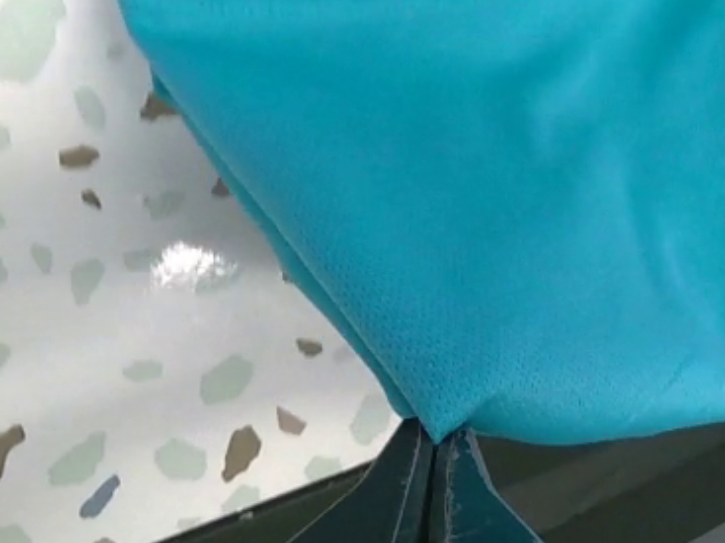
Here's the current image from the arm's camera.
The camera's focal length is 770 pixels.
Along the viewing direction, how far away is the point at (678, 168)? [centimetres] Around 23.3 centimeters
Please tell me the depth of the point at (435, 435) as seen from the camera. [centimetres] Around 13.3 centimeters
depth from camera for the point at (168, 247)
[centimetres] Around 25.2 centimeters
